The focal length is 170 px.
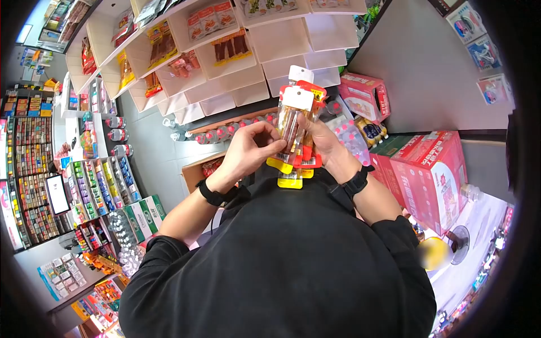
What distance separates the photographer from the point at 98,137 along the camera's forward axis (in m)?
1.215

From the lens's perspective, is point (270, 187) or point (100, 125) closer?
point (270, 187)

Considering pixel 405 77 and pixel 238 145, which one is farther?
pixel 405 77

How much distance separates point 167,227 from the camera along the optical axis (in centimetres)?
32.7

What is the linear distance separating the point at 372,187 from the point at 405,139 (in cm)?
79.8

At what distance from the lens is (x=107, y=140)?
147.3 cm

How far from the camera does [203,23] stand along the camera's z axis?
0.483m

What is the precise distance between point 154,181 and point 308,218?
1.811m

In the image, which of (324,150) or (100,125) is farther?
(100,125)

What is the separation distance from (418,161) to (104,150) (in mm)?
2375

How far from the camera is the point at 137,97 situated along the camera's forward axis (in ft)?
2.436

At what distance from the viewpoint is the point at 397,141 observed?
0.805 meters

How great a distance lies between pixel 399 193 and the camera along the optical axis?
30.84 inches

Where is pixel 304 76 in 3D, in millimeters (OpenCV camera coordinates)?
(108, -173, 351)

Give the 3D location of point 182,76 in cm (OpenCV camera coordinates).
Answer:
(-35.1, -36.6, 71.6)

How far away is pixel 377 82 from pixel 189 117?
1.193 metres

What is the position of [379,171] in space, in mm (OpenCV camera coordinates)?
(814, 119, 924)

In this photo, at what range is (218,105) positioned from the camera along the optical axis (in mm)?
1025

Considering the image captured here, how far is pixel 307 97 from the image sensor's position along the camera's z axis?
324 millimetres

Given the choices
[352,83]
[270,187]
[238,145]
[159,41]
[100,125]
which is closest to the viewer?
[238,145]

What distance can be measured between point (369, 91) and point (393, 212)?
72.2cm

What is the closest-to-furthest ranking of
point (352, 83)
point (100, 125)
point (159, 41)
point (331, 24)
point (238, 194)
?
point (238, 194) < point (159, 41) < point (331, 24) < point (352, 83) < point (100, 125)

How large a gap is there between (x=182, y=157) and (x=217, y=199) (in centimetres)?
137.2
